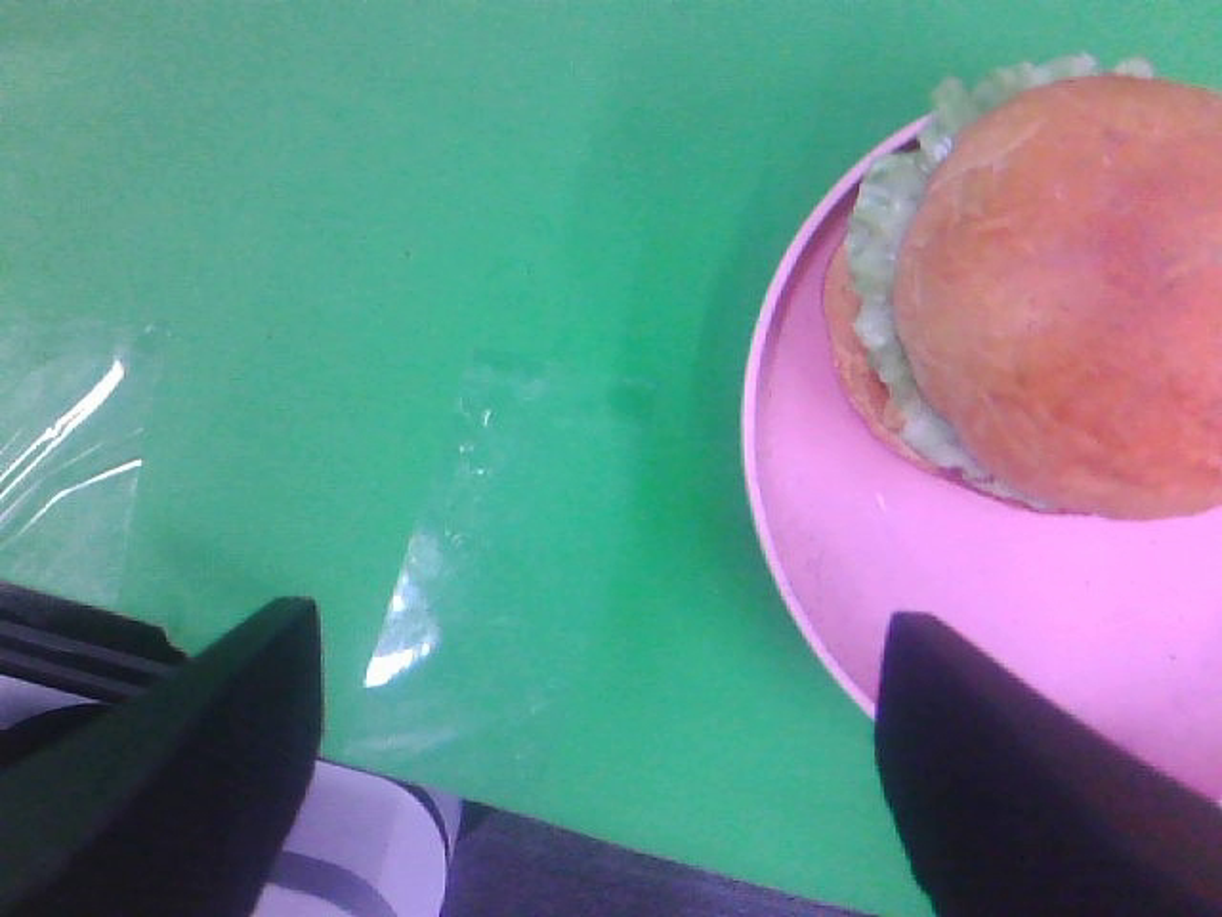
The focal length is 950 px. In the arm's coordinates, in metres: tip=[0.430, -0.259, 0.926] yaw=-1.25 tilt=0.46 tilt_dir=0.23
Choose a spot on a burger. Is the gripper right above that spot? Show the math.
Burger: at (1024, 287)
Going straight down, the gripper lands at: (573, 584)
Error right in the image ≈ 0.085 m
Error up in the image ≈ 0.066 m
Image right, in the arm's axes = (cos(yaw), sin(yaw)) = (cos(-1.25), sin(-1.25)) = (0.315, -0.949)
Image up, in the arm's axes = (-sin(yaw), cos(yaw)) = (0.949, 0.315)
Move = error right × image right + error up × image up = 0.085 × (0.315, -0.949) + 0.066 × (0.949, 0.315) = (0.089, -0.060) m
New position = tip + move = (0.430, -0.259) + (0.089, -0.060) = (0.519, -0.319) m
Length of the move = √(0.089² + (-0.060)²) = 0.107 m
Lined up (within 0.02 m)? 0.107 ≥ 0.02, so no
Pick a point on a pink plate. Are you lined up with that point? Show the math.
Pink plate: at (1100, 610)
Going straight down, the gripper lands at: (573, 584)
Error right in the image ≈ 0.150 m
Error up in the image ≈ -0.006 m
Image right, in the arm's axes = (cos(yaw), sin(yaw)) = (cos(-1.25), sin(-1.25)) = (0.315, -0.949)
Image up, in the arm's axes = (-sin(yaw), cos(yaw)) = (0.949, 0.315)
Move = error right × image right + error up × image up = 0.150 × (0.315, -0.949) + (-0.006) × (0.949, 0.315) = (0.042, -0.144) m
New position = tip + move = (0.430, -0.259) + (0.042, -0.144) = (0.472, -0.403) m
Length of the move = √(0.042² + (-0.144)²) = 0.150 m
Lined up (within 0.02 m)? 0.150 ≥ 0.02, so no
